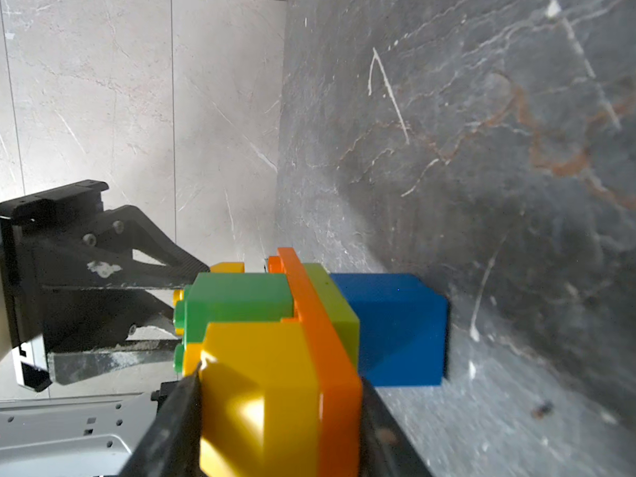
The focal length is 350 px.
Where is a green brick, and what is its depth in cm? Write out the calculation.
Pixel: (231, 302)
Edges: (184, 312), (287, 284)
Span in pixels = √((287 - 184)² + (312 - 284)²) = 107 px
Physical span ≈ 3.8 cm
Distance from the camera = focal length × physical span / span in pixels = 350 × 3.8 / 107 = 12.4 cm
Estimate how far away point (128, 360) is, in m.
0.185
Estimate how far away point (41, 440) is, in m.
0.352
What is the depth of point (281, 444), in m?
0.077
